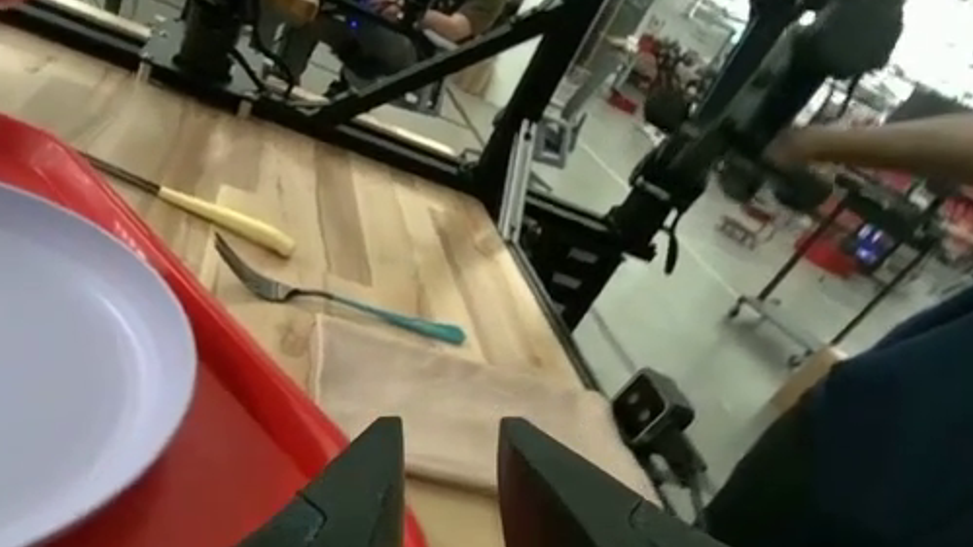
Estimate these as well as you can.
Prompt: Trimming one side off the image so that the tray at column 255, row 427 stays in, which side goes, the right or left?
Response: Right.

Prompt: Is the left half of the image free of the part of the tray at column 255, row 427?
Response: No.

